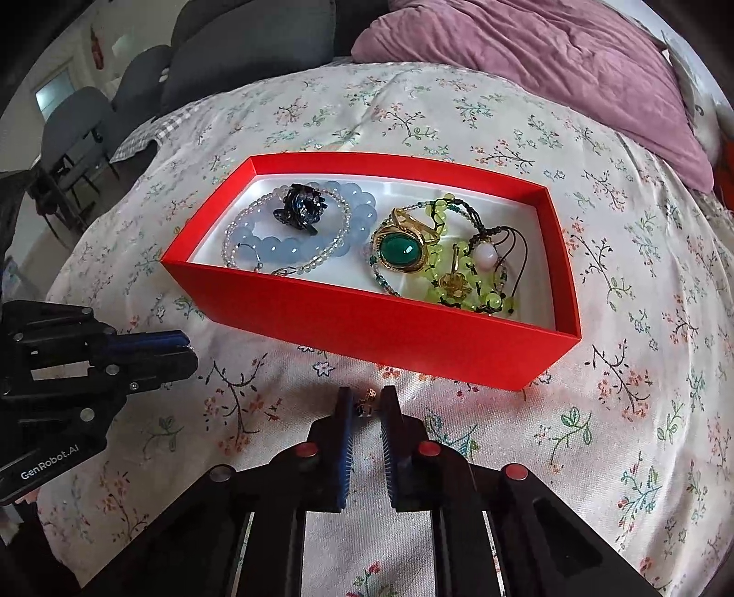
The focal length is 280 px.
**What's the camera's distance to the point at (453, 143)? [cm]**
21.6

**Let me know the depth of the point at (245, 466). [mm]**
111

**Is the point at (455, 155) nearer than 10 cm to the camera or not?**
no

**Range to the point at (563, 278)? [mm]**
91

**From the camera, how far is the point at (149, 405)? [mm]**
126

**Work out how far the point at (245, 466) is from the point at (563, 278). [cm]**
15.9

